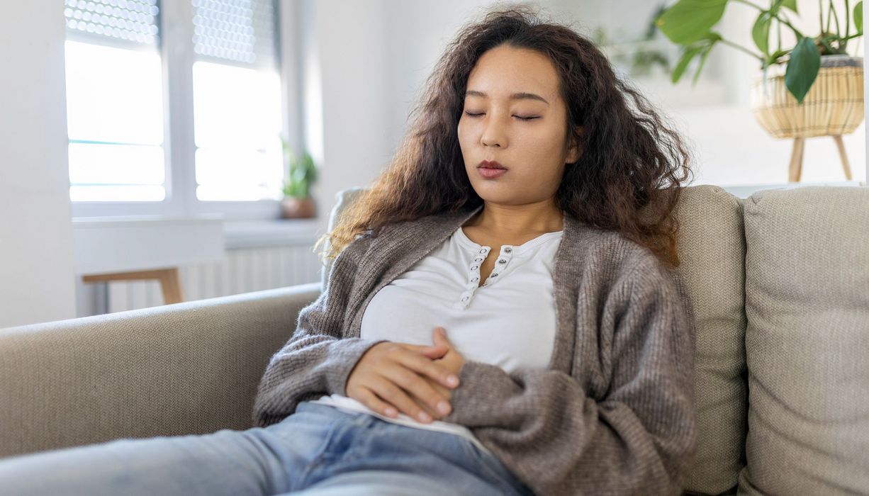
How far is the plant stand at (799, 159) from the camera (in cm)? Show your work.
Edge pixels: (788, 165), (850, 165)
Real span ≈ 15.1 cm
Span in pixels = 850 − 788 = 62 px
Focal length ≈ 750 px
Distance from the camera = focal length × real span / span in pixels = 750 × 15.1 / 62 = 182.7 cm
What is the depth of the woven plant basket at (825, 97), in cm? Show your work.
Edge pixels: (752, 97), (863, 97)
Real span ≈ 25.0 cm
Span in pixels = 863 − 752 = 111 px
Distance from the camera = focal length × real span / span in pixels = 750 × 25.0 / 111 = 168.9 cm
